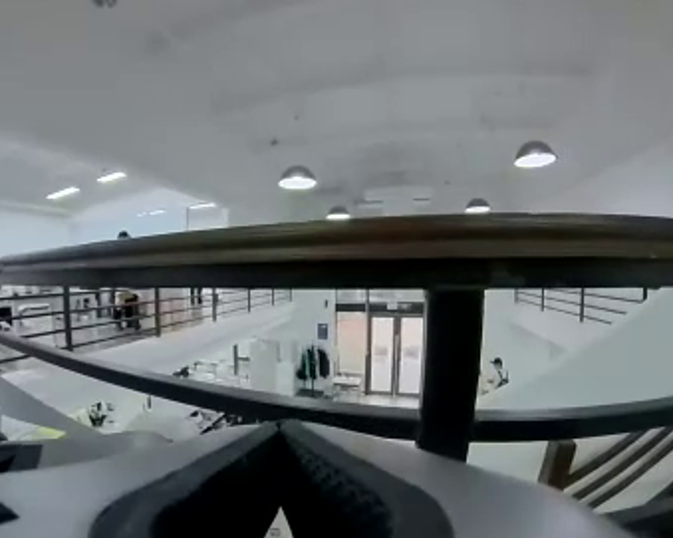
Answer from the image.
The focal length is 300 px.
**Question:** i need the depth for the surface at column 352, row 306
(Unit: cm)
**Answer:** 853.0 cm.

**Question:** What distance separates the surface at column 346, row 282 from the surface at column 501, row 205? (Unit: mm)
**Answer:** 7663 mm.

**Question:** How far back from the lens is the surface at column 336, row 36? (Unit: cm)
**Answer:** 303.6 cm.

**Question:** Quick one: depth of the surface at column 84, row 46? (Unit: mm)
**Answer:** 2037 mm.

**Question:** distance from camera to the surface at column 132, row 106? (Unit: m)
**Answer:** 2.868 m.

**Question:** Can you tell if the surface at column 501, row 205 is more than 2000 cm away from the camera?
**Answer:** No.

